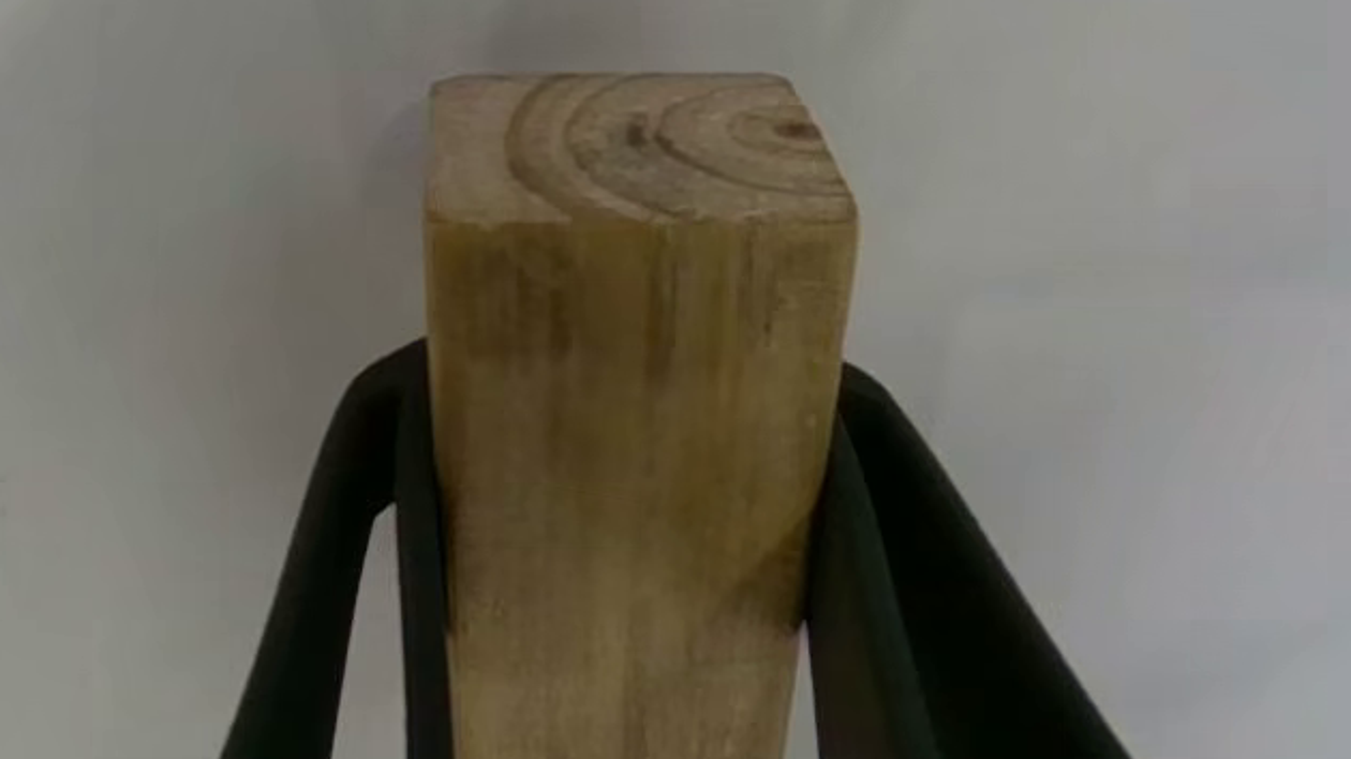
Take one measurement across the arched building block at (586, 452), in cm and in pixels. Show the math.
Actual size ~ 2.9 cm
Edge pixels: (436, 452), (828, 452)
Size in the image = 828 - 436 = 392 px
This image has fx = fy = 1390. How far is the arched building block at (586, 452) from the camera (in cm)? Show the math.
Depth = focal length * actual size / size in the image = 1390 * 2.9 / 392 = 10.3 cm
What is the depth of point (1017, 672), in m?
0.088
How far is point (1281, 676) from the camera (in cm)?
16.5
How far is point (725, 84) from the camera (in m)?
0.115
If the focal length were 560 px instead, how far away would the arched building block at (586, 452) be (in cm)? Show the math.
Depth = focal length * actual size / size in the image = 560 * 2.9 / 392 = 4.1 cm
